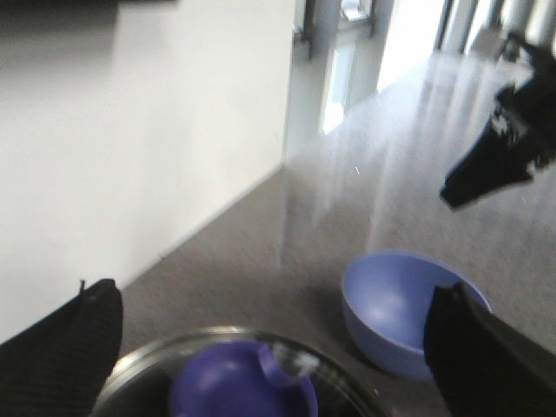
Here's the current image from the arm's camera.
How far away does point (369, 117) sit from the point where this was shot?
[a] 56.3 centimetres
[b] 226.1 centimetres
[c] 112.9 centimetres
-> [c] 112.9 centimetres
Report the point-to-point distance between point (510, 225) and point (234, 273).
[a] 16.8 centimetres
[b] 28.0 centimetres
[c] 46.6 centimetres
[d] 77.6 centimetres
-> [c] 46.6 centimetres
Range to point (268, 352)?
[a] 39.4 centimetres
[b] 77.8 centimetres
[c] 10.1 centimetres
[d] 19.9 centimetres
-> [d] 19.9 centimetres
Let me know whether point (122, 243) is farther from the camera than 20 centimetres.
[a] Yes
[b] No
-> [a] Yes
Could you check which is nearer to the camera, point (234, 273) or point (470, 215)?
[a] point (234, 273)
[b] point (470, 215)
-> [a] point (234, 273)
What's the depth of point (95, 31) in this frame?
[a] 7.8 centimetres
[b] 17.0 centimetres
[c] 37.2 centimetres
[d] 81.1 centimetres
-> [c] 37.2 centimetres
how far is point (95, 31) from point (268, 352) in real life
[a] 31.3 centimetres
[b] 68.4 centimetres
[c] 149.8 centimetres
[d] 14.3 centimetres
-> [a] 31.3 centimetres
